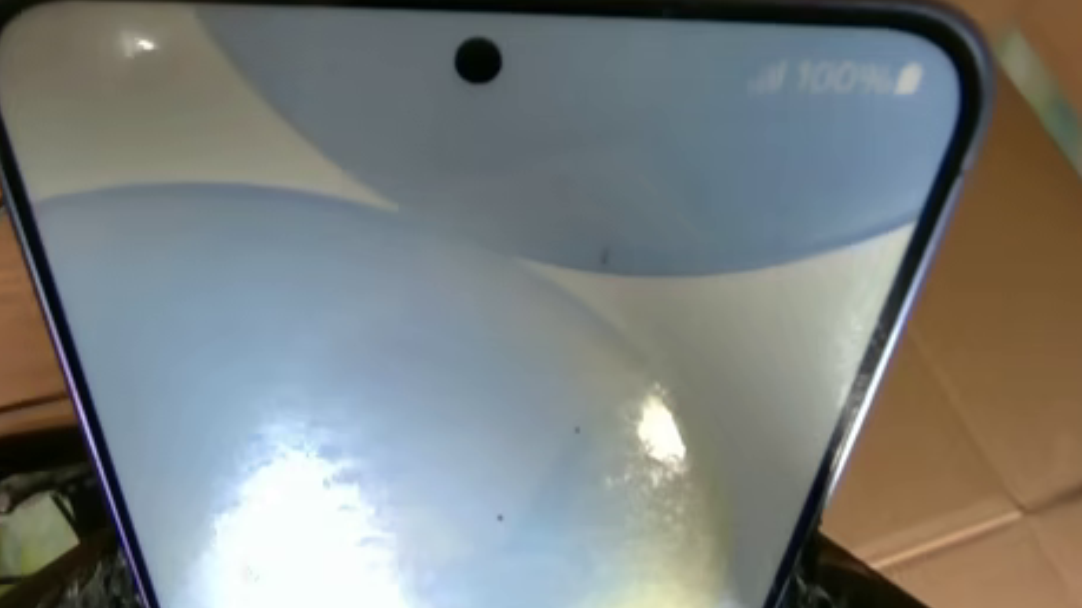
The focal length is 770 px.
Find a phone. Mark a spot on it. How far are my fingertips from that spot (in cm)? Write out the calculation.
Where the fingertips would meet: pixel (467, 564), depth ≈ 9.5 cm
Phone: pixel (477, 225), depth ≈ 6.5 cm
Ahead = object depth - fingertip depth = 6.5 - 9.5 = -3.0 cm
Right of the fingertips ≈ 0.1 cm
Down from the fingertips ≈ -3.9 cm
Distance = √(ahead² + right² + down²) = √((-3.0)² + 0.1² + (-3.9)²) = 4.9 cm
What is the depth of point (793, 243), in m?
0.065
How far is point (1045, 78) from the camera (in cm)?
73.7
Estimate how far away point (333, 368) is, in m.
0.073
